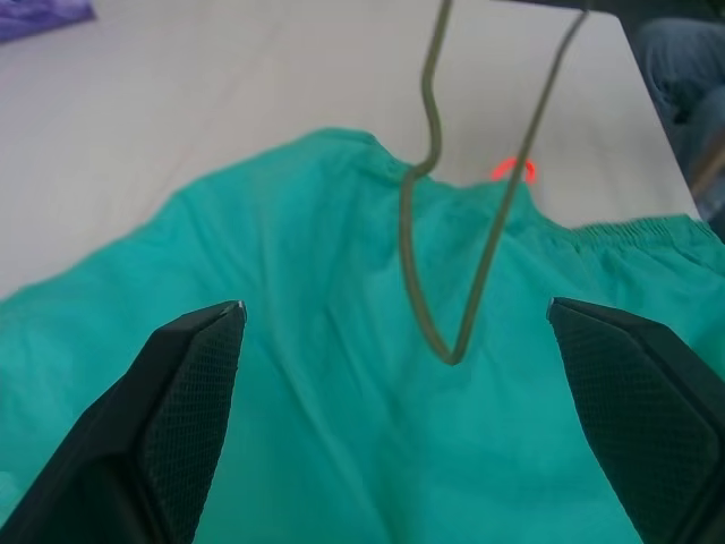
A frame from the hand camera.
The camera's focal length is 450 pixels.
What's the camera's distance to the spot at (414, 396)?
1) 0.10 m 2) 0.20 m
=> 2
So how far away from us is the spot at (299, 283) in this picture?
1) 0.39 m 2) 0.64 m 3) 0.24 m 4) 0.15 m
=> 3
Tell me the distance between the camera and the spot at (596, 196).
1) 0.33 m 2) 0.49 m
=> 1
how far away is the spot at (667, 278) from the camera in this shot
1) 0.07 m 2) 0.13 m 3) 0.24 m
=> 3
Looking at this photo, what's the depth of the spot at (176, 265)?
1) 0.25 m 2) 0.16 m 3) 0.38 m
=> 1
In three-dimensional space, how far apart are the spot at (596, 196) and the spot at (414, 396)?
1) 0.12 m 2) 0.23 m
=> 2
